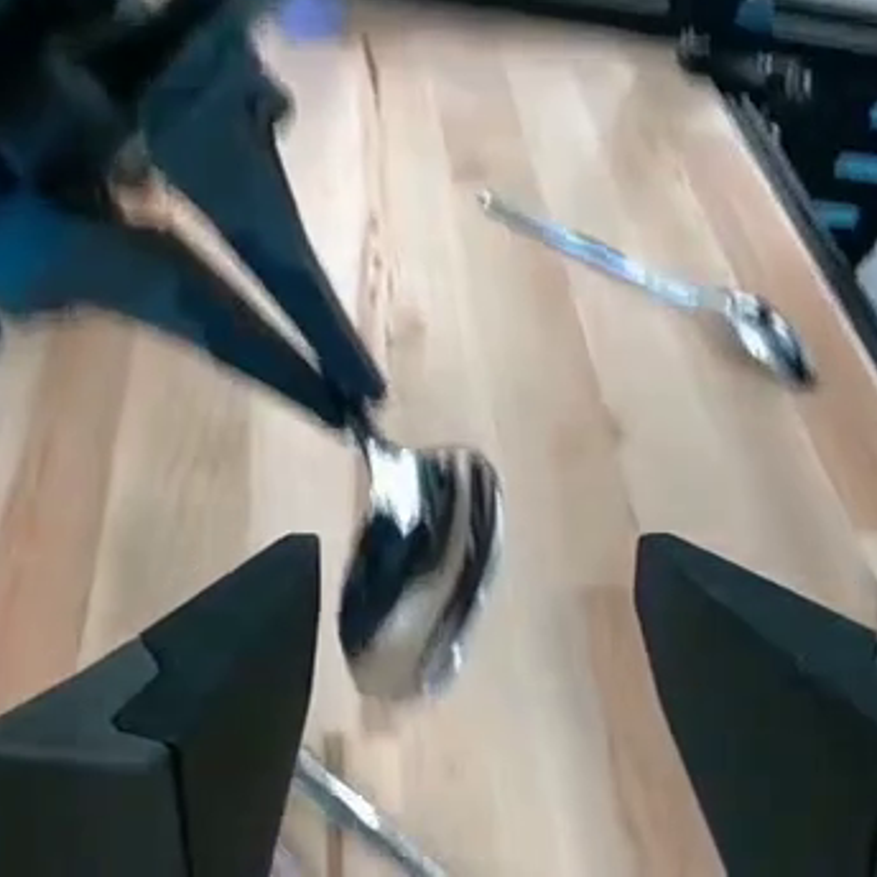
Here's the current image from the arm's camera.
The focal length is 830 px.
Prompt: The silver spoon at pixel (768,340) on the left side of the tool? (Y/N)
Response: N

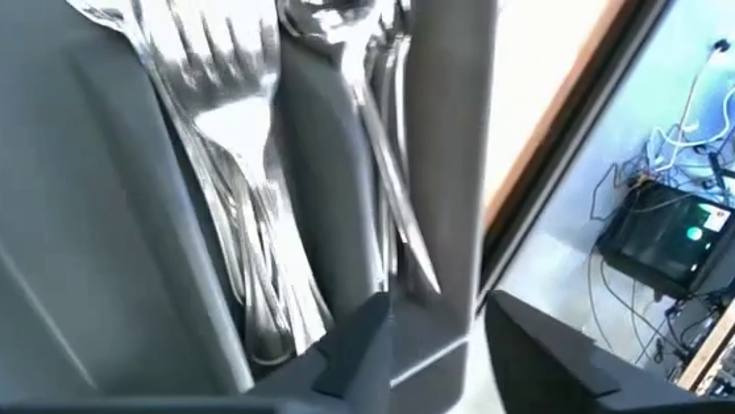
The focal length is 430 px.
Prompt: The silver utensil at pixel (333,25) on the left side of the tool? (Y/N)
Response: Y

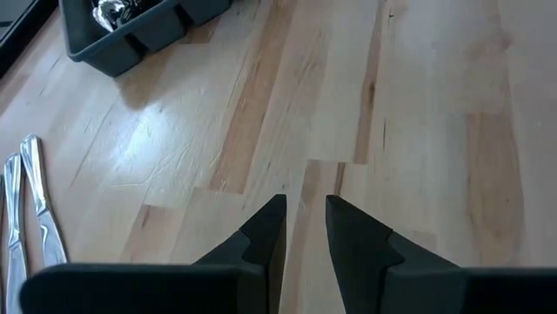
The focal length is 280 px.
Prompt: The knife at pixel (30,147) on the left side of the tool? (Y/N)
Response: Y

